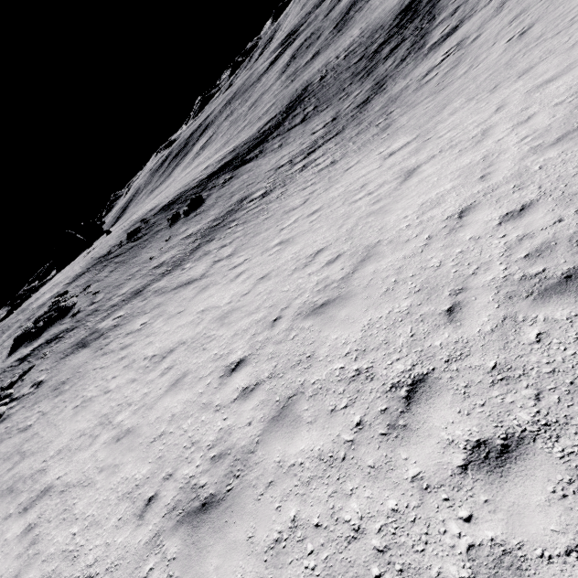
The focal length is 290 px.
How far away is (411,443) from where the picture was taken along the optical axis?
3310mm

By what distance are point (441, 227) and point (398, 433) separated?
4500mm

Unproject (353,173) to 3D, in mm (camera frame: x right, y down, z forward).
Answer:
(2996, -5399, 13652)

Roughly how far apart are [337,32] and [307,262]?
54557 millimetres

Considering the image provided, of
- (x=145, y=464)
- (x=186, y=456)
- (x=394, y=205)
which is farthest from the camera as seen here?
(x=394, y=205)

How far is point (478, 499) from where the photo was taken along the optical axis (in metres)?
2.62

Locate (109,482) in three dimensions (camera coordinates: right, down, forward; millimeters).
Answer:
(-3743, 4022, 6083)

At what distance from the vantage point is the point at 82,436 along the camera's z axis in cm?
838

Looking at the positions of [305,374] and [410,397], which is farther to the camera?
[305,374]

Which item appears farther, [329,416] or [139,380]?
[139,380]

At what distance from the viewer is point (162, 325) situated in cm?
1225

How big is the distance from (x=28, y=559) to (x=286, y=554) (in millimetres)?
6022

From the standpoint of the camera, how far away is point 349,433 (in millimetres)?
3855

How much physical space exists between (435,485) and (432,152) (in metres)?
10.1

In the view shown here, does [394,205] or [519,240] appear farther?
[394,205]

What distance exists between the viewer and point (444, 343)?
4.03 m

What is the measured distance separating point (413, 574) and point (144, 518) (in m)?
4.37

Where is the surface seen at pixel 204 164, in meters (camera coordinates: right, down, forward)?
(-13.05, -19.20, 44.89)

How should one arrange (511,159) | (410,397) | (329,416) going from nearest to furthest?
(410,397), (329,416), (511,159)

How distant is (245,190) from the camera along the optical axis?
2505 cm

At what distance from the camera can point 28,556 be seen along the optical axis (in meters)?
5.71

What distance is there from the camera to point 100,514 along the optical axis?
549 cm

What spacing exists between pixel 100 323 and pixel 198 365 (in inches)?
494
